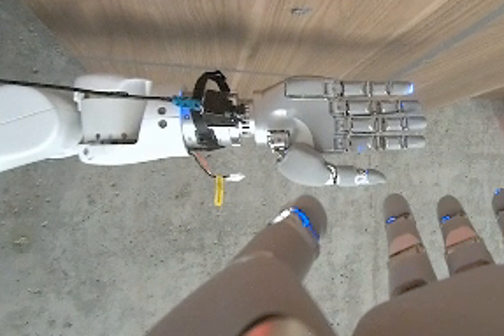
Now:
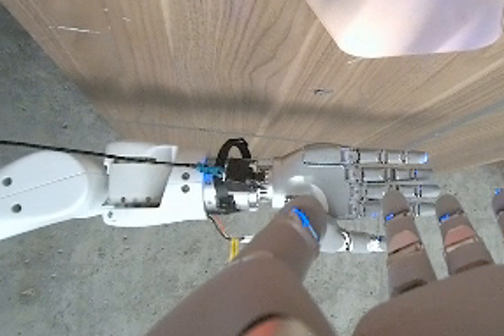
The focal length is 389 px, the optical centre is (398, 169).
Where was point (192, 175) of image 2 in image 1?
[168, 109]
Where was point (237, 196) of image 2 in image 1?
[218, 131]
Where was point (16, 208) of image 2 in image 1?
out of view
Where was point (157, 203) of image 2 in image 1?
[133, 139]
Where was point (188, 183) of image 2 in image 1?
[165, 118]
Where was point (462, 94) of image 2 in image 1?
[448, 7]
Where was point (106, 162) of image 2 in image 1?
[76, 97]
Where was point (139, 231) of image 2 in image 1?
[125, 175]
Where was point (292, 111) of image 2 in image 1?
[271, 37]
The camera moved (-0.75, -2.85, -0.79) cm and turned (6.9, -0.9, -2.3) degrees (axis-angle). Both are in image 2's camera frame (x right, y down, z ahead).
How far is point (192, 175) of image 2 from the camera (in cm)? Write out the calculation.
In image 1: (168, 109)
Lens distortion: small, but non-square pixels can throw off triangulation
Depth by eye ≈ 48.1 cm
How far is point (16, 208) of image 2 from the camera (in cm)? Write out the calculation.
In image 1: out of view, so can't triangulate
Depth by eye ≈ 39.7 cm
